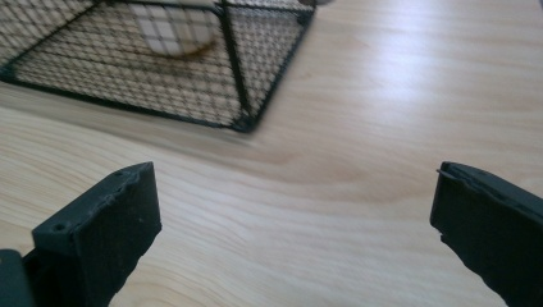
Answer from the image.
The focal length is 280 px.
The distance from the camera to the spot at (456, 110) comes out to 22 centimeters.
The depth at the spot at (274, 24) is 33 centimeters.
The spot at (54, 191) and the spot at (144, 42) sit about 20 centimeters from each other.
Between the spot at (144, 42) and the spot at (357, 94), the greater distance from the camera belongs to the spot at (144, 42).
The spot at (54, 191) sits 21 centimeters from the camera.
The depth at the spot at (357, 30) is 31 centimeters.
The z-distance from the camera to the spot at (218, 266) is 17 centimeters.
